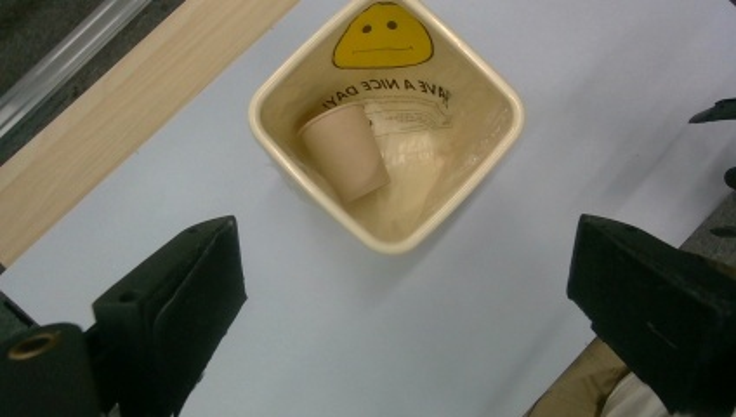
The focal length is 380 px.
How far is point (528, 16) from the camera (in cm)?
42.8
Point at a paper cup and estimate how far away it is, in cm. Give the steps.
Pixel: (346, 152)
Opposite edges: (328, 111), (361, 195)
Size in pixels = sqrt((361 - 328)^2 + (195 - 111)^2) = 90 px
Real size: about 8.1 cm
Distance from the camera = focal length * real size / size in pixels = 380 * 8.1 / 90 = 34.2 cm
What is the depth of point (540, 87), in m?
0.425
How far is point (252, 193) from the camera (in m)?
0.406
